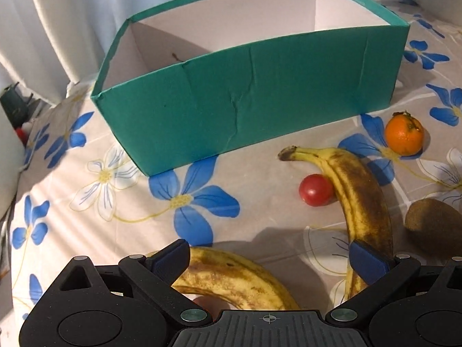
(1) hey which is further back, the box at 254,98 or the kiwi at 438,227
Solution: box
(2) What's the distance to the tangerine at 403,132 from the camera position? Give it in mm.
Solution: 212
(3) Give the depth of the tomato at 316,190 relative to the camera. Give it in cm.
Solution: 20.0
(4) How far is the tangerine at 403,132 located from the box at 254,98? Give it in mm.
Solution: 139
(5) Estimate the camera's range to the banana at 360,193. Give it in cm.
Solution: 18.2
